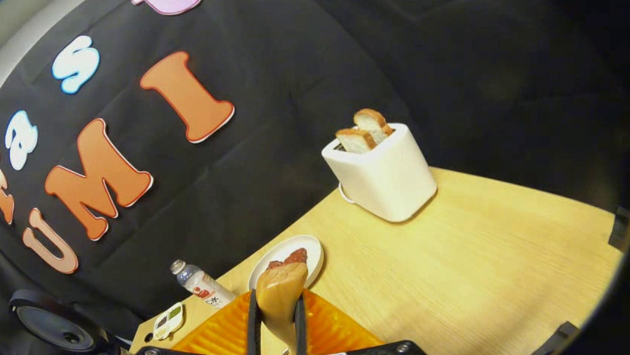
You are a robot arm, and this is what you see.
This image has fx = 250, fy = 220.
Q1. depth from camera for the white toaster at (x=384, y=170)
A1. Approximately 36 cm.

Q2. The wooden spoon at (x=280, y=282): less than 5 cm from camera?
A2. Nope.

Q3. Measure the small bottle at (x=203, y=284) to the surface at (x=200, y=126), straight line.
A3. Approximately 47 cm.

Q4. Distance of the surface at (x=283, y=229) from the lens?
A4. Approximately 74 cm.

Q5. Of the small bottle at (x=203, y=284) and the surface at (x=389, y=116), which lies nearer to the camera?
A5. The small bottle at (x=203, y=284).

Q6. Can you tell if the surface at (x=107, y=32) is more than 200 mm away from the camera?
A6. Yep.

